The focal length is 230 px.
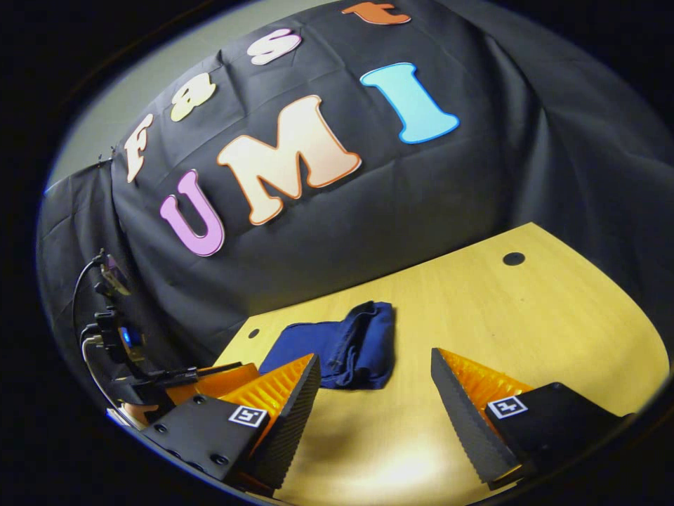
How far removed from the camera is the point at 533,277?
358 mm

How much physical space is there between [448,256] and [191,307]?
112.0 centimetres

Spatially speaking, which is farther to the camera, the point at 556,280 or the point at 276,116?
the point at 276,116

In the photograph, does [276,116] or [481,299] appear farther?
[276,116]

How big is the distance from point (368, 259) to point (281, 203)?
332 mm

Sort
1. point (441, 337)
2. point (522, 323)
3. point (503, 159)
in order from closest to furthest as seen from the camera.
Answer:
point (522, 323)
point (441, 337)
point (503, 159)

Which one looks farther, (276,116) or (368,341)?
(276,116)

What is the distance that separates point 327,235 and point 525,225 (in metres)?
0.660

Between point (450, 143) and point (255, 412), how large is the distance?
704 mm

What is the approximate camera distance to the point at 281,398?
0.092 meters

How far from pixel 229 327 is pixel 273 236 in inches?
21.97

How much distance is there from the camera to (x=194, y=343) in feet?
3.232

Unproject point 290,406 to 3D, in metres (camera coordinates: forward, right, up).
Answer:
(0.084, -0.026, -0.082)

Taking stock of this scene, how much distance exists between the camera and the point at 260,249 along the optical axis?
2.397 ft

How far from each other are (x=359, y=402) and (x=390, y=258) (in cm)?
47.8

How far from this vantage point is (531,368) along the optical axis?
20.1cm

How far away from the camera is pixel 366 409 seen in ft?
1.012

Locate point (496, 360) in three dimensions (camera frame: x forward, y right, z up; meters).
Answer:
(0.264, 0.253, -0.202)

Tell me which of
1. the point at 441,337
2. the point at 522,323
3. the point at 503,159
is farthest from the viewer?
the point at 503,159

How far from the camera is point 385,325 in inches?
18.14

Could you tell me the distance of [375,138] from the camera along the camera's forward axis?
551 millimetres

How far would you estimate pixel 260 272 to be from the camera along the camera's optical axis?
2.510 ft

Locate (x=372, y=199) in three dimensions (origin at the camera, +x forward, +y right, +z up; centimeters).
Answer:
(61.9, 9.7, 17.2)
